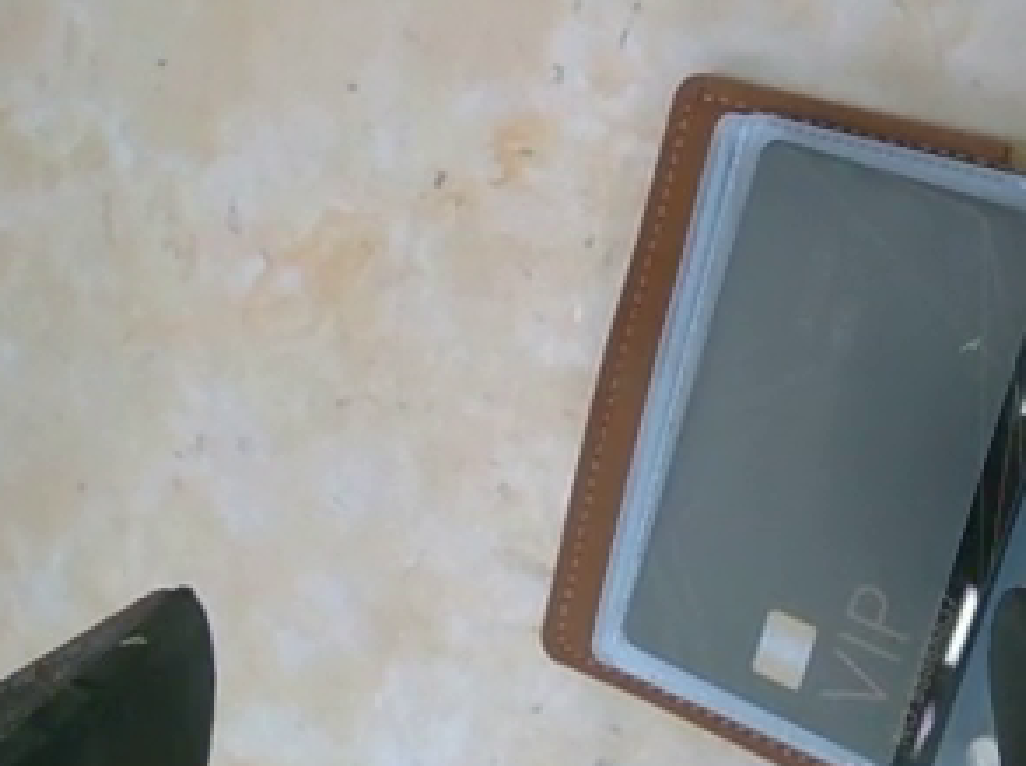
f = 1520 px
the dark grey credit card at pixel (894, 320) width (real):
0.05 m.
